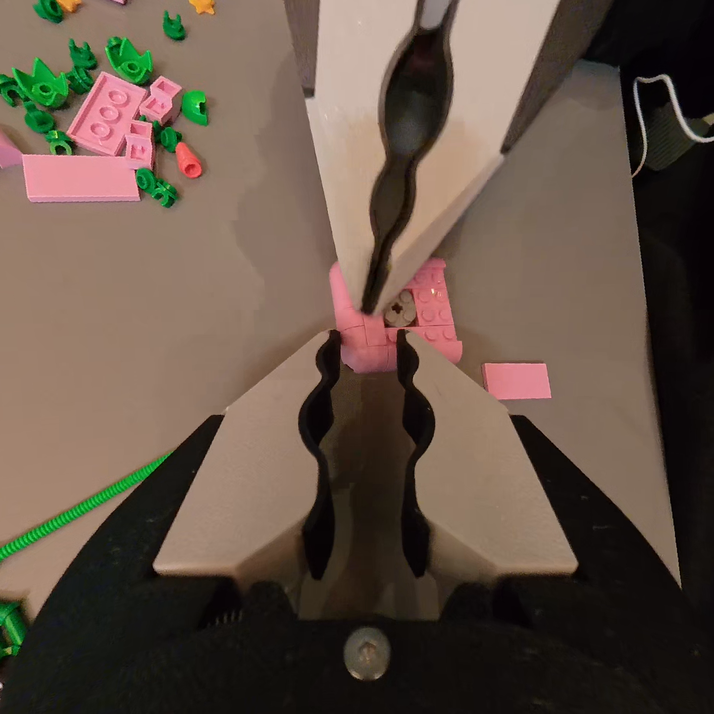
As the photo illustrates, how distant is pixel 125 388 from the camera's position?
0.131 meters

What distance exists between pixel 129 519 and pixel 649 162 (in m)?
0.323

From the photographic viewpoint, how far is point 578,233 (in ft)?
0.691

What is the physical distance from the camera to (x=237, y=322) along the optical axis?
0.147m

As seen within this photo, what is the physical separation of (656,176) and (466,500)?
0.267 m

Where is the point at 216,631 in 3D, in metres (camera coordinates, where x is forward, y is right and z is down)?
(0.051, -0.018, 0.036)

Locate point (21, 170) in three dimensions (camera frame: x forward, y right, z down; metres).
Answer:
(0.142, -0.112, -0.062)

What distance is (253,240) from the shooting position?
15.8 centimetres

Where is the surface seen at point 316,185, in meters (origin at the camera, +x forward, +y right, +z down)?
(0.174, -0.017, -0.071)

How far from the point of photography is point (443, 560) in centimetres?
6.7

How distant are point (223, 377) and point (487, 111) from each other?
116mm

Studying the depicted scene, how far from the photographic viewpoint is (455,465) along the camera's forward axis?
81mm

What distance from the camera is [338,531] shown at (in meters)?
0.135

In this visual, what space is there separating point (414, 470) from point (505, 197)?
17.1 cm

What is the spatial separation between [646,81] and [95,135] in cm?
31.5

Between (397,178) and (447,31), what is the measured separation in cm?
8.1

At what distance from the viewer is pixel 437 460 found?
0.269 ft

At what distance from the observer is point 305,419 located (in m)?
0.095

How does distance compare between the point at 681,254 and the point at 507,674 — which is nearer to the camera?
the point at 507,674

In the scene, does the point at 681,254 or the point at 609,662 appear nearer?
the point at 609,662
